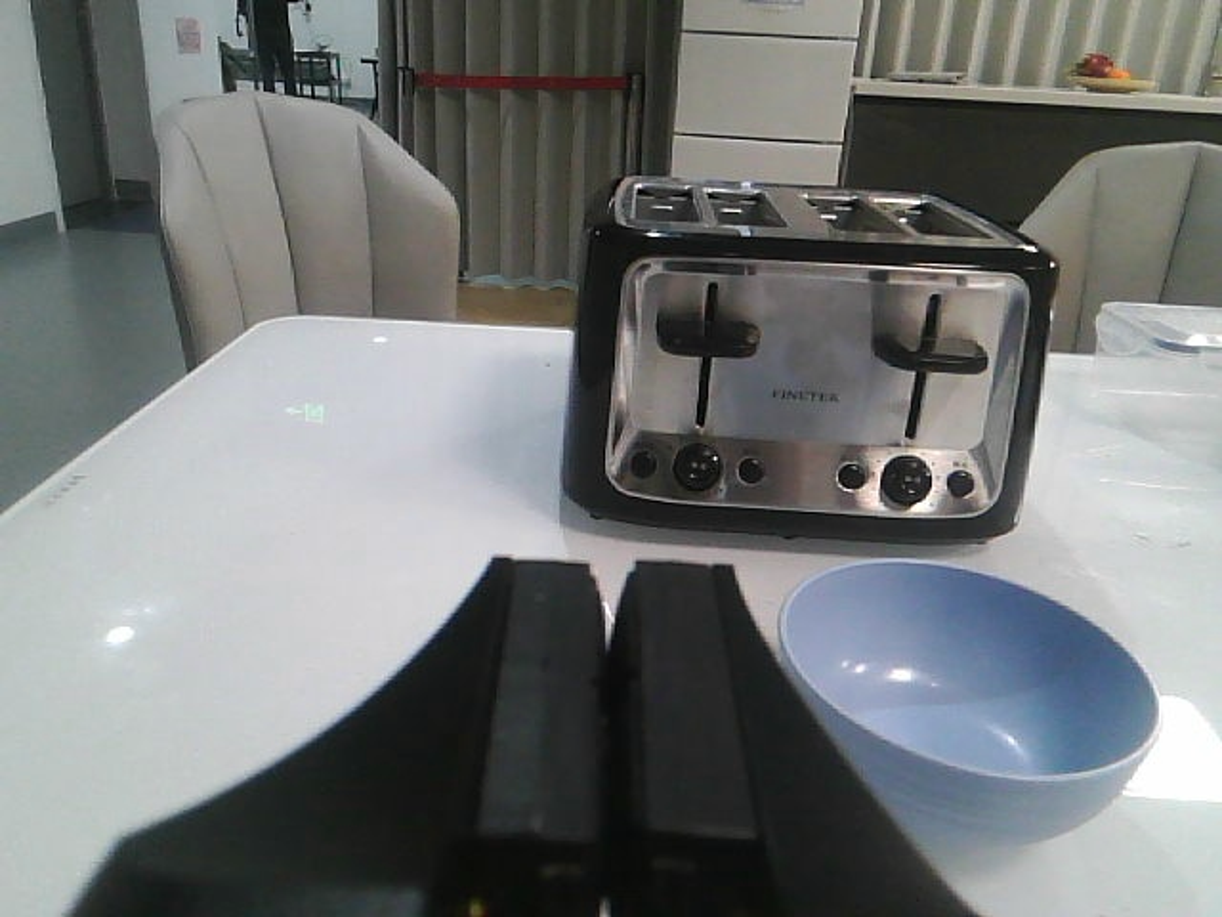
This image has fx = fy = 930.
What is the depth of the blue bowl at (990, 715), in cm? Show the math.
Real size ≈ 13.0 cm
Edges: (880, 563), (1079, 824)
Size in pixels = sqrt((1079 - 880)^2 + (824 - 563)^2) = 328 px
Depth = focal length * real size / size in pixels = 930 * 13.0 / 328 = 36.9 cm
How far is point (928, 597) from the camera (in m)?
0.411
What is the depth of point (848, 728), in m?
0.318
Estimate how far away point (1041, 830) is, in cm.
30.4
